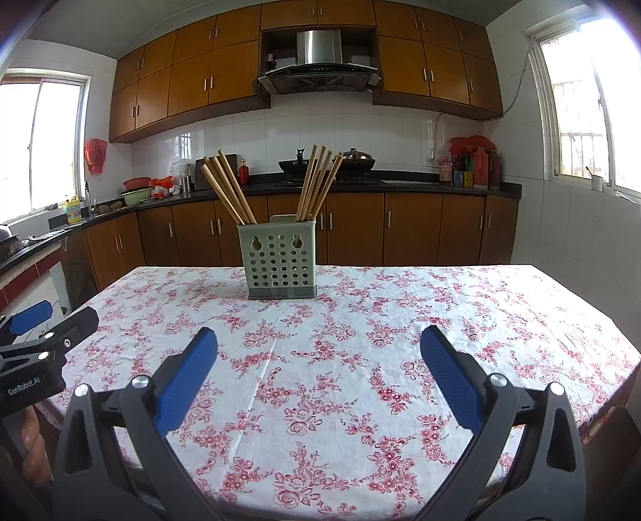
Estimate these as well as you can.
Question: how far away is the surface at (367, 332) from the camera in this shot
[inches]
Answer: Around 13 inches

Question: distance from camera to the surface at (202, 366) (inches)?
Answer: Around 4 inches

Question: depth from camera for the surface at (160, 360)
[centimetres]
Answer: Around 26 centimetres

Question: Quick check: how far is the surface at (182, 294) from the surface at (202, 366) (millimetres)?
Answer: Around 419 millimetres

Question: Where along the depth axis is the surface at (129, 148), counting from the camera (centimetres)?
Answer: Around 181 centimetres

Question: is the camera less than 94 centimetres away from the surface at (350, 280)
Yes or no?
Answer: Yes

